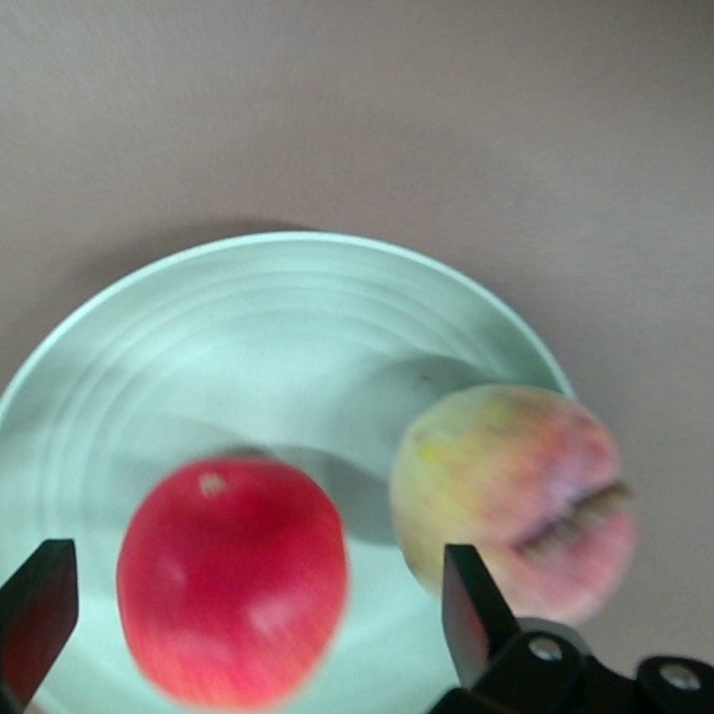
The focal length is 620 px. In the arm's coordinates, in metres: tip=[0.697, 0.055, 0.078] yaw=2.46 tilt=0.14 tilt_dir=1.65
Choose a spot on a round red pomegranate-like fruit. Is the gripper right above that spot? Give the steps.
Round red pomegranate-like fruit: pixel (233, 579)
Going straight down, the gripper lands at: (264, 543)
Gap right in the image ≈ -0.008 m
Gap up in the image ≈ -0.006 m
Image right, in the arm's axes = (cos(yaw), sin(yaw)) = (cos(2.46), sin(2.46)) = (-0.777, 0.630)
Image up, in the arm's axes = (-sin(yaw), cos(yaw)) = (-0.630, -0.777)
Move = gap right × image right + gap up × image up = -0.008 × (-0.777, 0.630) + (-0.006) × (-0.630, -0.777) = (0.010, 0.000) m
New position = tip + move = (0.697, 0.055) + (0.010, 0.000) = (0.707, 0.055) m
Length of the move = √(0.010² + 0.000²) = 0.010 m
Lined up (within 0.02 m)? 0.010 < 0.02, so yes
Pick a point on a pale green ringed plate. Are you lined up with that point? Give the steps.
Pale green ringed plate: pixel (190, 328)
Going straight down, the gripper lands at: (264, 543)
Gap right in the image ≈ -0.022 m
Gap up in the image ≈ 0.048 m
Image right, in the arm's axes = (cos(yaw), sin(yaw)) = (cos(2.46), sin(2.46)) = (-0.777, 0.630)
Image up, in the arm's axes = (-sin(yaw), cos(yaw)) = (-0.630, -0.777)
Move = gap right × image right + gap up × image up = -0.022 × (-0.777, 0.630) + 0.048 × (-0.630, -0.777) = (-0.013, -0.051) m
New position = tip + move = (0.697, 0.055) + (-0.013, -0.051) = (0.684, 0.004) m
Length of the move = √((-0.013)² + (-0.051)²) = 0.053 m
Lined up (within 0.02 m)? 0.053 ≥ 0.02, so no
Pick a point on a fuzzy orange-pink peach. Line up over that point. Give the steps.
Fuzzy orange-pink peach: pixel (515, 497)
Going straight down, the gripper lands at: (264, 543)
Gap right in the image ≈ 0.075 m
Gap up in the image ≈ 0.006 m
Image right, in the arm's axes = (cos(yaw), sin(yaw)) = (cos(2.46), sin(2.46)) = (-0.777, 0.630)
Image up, in the arm's axes = (-sin(yaw), cos(yaw)) = (-0.630, -0.777)
Move = gap right × image right + gap up × image up = 0.075 × (-0.777, 0.630) + 0.006 × (-0.630, -0.777) = (-0.062, 0.043) m
New position = tip + move = (0.697, 0.055) + (-0.062, 0.043) = (0.635, 0.098) m
Length of the move = √((-0.062)² + 0.043²) = 0.075 m
Lined up already (within 0.02 m)? 0.075 ≥ 0.02, so no
